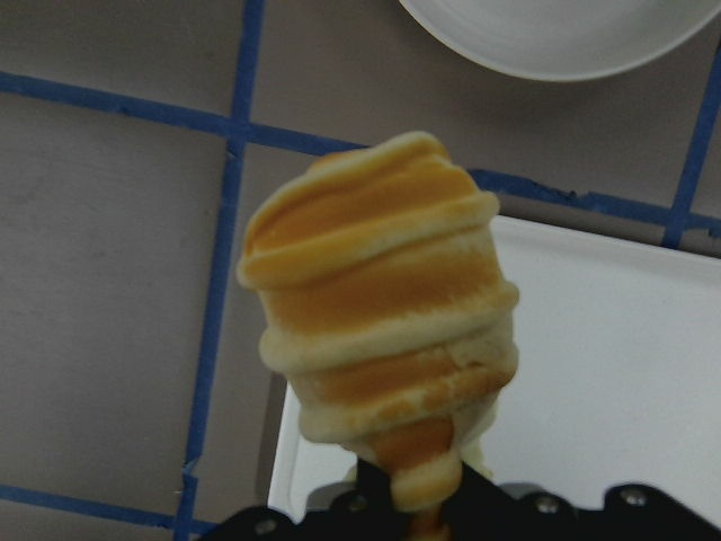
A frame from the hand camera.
Query: Along the viewing direction, how far away is point (379, 60)? Tell me briefly.
Result: The camera depth at point (379, 60) is 11.3 inches.
Query: So how far away from us is point (688, 399) in this picture? Tell me briefly.
Result: The range from the camera to point (688, 399) is 12.8 inches.
Query: how about point (371, 125), is it farther than 24 inches from the camera
(yes/no)
Result: no
Query: Distance from camera to point (388, 107) minus distance to point (439, 182): what is it? Use a full sentence.
Result: Taking point (439, 182) as the reference, point (388, 107) is farther away by 6.9 inches.
Query: what is distance of point (595, 495) to the camera
Tell me briefly.
Result: The depth of point (595, 495) is 13.4 inches.
